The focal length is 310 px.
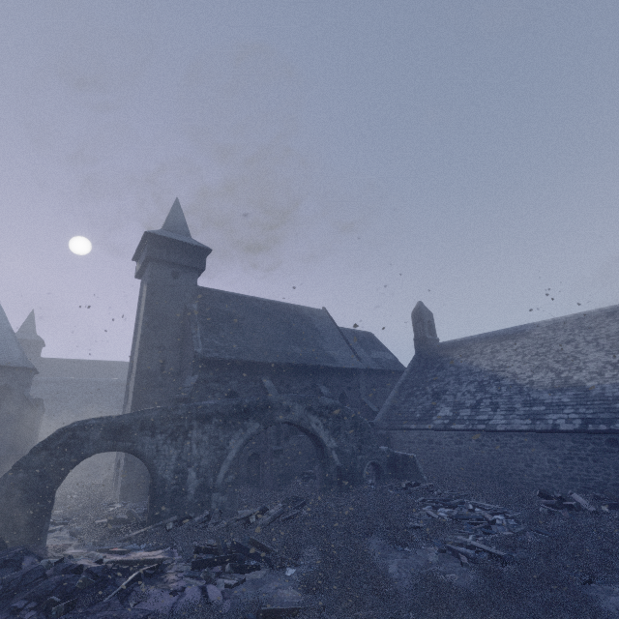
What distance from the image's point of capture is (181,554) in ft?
29.6

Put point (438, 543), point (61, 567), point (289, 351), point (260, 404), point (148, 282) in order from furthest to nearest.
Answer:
point (289, 351), point (148, 282), point (260, 404), point (438, 543), point (61, 567)

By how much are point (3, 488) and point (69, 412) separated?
93.3 feet

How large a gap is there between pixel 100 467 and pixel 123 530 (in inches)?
724

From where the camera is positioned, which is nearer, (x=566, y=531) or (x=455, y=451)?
(x=566, y=531)

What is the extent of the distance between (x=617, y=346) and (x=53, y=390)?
48110 mm

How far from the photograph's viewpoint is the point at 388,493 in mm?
14203

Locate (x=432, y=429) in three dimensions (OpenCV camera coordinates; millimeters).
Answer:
(7296, 7125, 18312)

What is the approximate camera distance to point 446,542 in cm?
934

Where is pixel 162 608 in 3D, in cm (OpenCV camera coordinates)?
(-305, 623, 644)

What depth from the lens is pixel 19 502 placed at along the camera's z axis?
31.1 feet

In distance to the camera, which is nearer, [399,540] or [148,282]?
[399,540]

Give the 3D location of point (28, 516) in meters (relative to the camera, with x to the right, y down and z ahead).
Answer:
(-8.62, 6.37, 9.50)

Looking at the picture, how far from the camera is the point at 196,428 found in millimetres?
12633

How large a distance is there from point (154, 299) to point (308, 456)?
1385 cm

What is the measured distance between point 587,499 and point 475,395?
6.78 m

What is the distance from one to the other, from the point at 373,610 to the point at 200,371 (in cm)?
1355

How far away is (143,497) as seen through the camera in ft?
52.5

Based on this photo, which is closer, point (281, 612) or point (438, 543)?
point (281, 612)

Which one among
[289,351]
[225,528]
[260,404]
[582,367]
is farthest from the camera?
[289,351]

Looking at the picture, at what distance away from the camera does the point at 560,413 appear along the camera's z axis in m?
14.2

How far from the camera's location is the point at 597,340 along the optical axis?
16.4 metres

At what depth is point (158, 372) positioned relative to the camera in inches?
715
